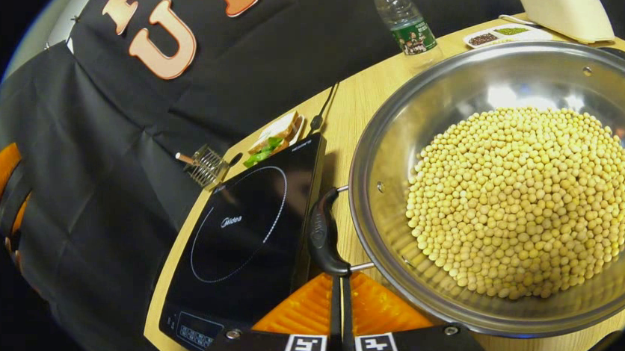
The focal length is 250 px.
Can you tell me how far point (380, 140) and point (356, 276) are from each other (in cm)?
13.1

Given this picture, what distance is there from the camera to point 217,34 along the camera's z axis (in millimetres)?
563

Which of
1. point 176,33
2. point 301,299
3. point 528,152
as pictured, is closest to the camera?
point 301,299

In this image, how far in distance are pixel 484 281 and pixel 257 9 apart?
2.514 ft

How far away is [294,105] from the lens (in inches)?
29.63

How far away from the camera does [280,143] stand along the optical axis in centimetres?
45.3

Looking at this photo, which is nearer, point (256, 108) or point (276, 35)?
point (276, 35)

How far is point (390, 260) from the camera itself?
13.0 cm

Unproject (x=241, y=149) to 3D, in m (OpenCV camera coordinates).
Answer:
(-0.227, -0.091, 0.739)

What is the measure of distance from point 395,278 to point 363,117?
1.151 ft

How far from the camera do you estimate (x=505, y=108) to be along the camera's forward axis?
0.177 m

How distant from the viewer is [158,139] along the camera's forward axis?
890mm

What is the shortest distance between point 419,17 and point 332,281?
0.392 meters

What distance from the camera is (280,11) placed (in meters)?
0.508

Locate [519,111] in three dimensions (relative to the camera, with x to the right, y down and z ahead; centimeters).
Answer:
(20.3, -7.1, 16.3)

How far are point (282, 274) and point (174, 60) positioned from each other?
82.5cm

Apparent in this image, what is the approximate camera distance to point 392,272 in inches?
4.80

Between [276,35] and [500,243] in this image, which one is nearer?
[500,243]

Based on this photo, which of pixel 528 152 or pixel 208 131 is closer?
pixel 528 152

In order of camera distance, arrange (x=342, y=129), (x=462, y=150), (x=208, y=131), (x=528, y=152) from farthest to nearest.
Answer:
1. (x=208, y=131)
2. (x=342, y=129)
3. (x=462, y=150)
4. (x=528, y=152)

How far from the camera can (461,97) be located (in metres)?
0.203

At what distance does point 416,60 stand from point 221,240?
410 mm

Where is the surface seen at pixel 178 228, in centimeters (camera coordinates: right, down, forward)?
(-56.9, 25.6, 87.4)
